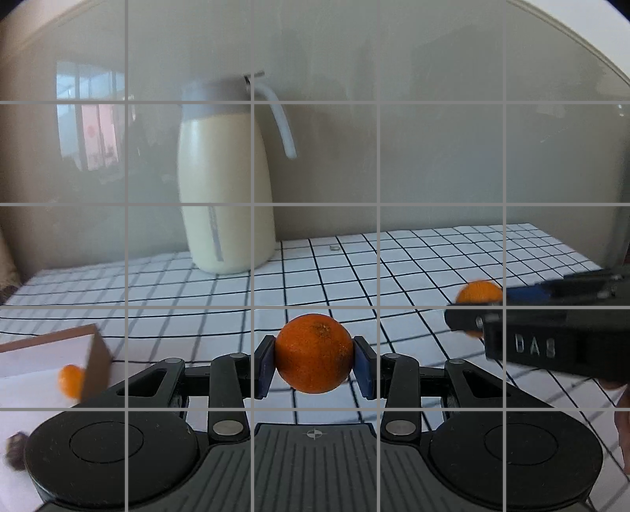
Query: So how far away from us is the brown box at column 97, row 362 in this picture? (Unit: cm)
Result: Roughly 20.4 centimetres from the viewpoint.
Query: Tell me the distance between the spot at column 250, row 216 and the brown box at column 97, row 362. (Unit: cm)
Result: approx 26.2 centimetres
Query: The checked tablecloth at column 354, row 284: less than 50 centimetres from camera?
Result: yep
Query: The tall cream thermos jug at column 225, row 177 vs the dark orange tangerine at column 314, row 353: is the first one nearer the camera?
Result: nope
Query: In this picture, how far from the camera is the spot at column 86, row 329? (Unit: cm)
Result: 22.3 centimetres from the camera.
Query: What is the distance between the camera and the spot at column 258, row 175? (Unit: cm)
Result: The spot at column 258, row 175 sits about 37.4 centimetres away.
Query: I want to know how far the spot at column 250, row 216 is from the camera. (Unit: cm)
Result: That's 38.1 centimetres.
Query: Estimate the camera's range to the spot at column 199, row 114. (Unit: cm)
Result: About 31.2 centimetres from the camera.
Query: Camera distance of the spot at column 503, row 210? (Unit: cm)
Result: Around 54.7 centimetres.
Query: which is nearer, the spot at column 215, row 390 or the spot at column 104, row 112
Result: Pretty sure it's the spot at column 215, row 390.
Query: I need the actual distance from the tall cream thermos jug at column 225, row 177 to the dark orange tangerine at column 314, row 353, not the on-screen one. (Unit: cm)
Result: Approximately 29.0 centimetres.
